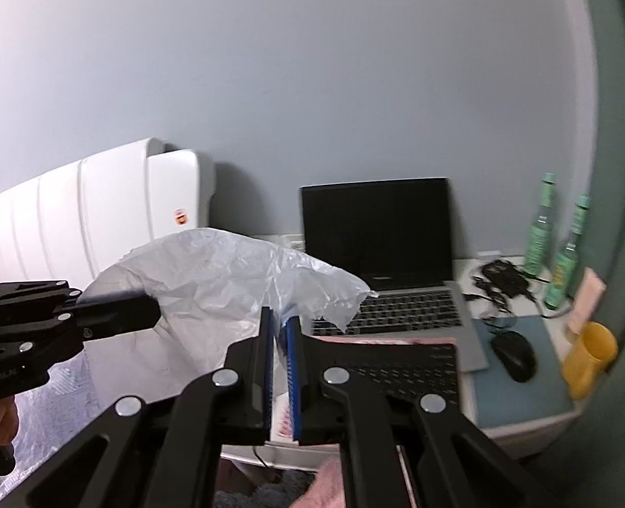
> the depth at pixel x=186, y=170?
Looks like 21.4 inches.
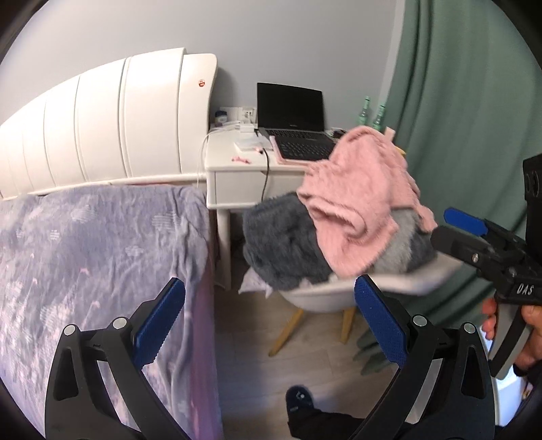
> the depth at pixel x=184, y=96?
Looks like 24.2 inches.
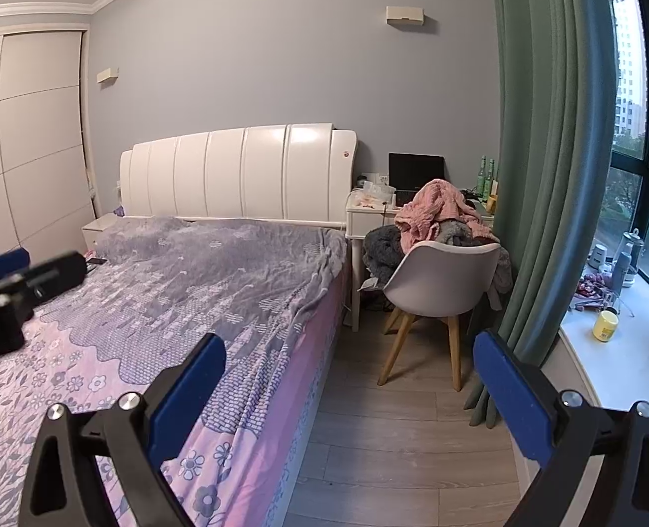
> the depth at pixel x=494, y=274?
Looks like 40.8 inches.
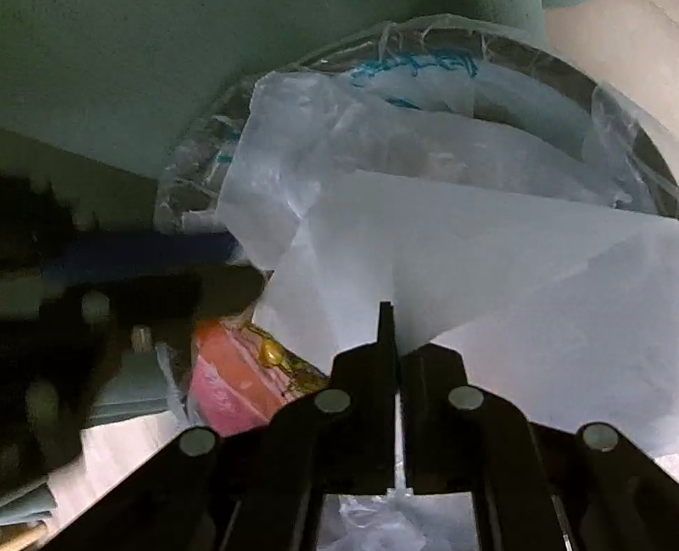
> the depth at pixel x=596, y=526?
Looks like 2.0 inches.
